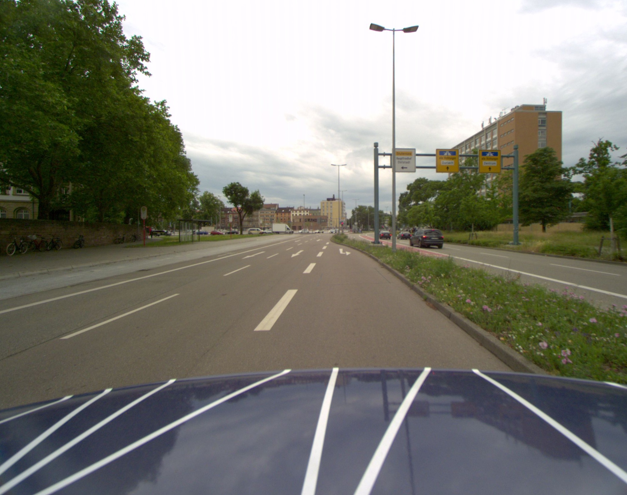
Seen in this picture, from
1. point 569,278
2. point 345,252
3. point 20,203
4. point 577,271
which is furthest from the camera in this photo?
point 20,203

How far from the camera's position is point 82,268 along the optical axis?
45.7 ft

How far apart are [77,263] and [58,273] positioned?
2165 mm

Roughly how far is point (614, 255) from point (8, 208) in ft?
217

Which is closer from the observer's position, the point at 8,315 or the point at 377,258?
the point at 8,315

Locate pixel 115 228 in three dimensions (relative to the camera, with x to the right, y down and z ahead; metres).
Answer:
(-21.58, -2.21, 32.02)

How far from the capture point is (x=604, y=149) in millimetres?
28014

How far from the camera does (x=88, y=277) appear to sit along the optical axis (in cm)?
1224

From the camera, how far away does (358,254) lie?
57.1 ft

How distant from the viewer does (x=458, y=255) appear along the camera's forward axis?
16267 mm

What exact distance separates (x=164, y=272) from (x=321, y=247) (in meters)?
13.8

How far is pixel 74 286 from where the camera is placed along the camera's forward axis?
10.3m

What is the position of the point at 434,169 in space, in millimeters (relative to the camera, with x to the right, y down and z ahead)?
(8909, -5687, 18908)

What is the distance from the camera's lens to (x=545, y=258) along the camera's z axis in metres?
14.7

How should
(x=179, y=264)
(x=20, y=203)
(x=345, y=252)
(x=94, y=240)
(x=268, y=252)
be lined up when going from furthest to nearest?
(x=20, y=203) → (x=94, y=240) → (x=268, y=252) → (x=345, y=252) → (x=179, y=264)

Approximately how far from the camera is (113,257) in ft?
57.0

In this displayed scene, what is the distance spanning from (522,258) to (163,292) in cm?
1743

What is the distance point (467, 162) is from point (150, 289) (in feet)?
172

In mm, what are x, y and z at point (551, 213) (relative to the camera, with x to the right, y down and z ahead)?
(27562, -3924, 28891)

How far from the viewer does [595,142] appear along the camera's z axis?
91.4 feet

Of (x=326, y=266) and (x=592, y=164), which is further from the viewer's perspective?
(x=592, y=164)

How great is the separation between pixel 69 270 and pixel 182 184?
16.0m

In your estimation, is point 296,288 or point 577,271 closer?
point 296,288
